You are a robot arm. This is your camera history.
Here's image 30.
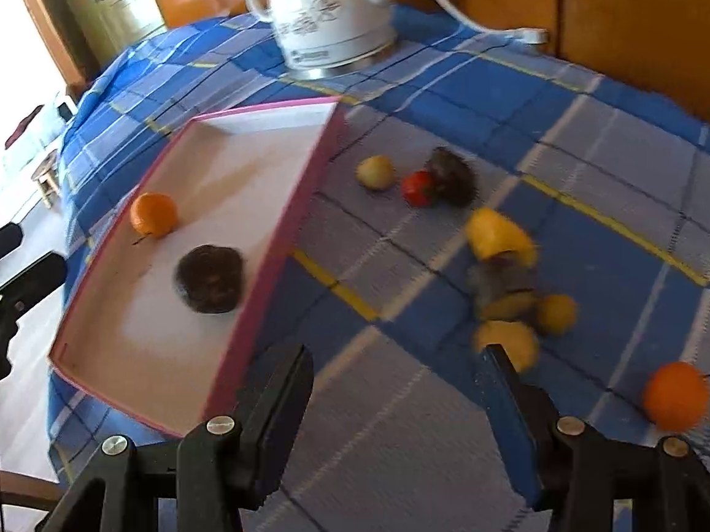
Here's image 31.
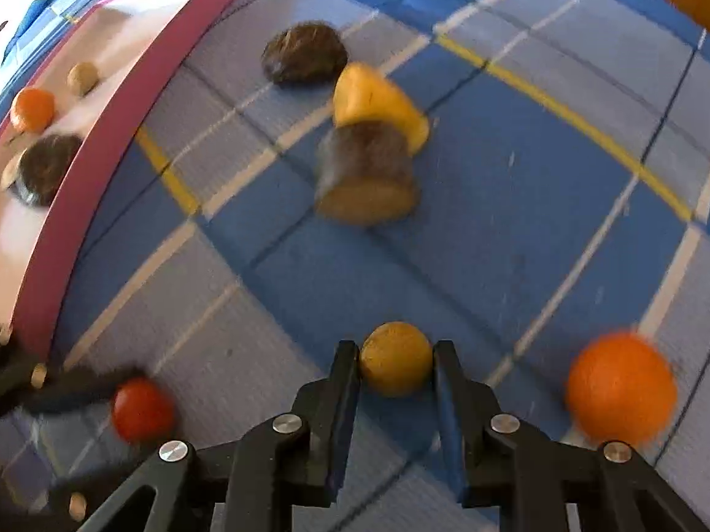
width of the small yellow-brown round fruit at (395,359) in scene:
2.3 centimeters.
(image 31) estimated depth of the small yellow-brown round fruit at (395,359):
10.7 centimeters.
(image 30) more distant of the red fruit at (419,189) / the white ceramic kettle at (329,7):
The white ceramic kettle.
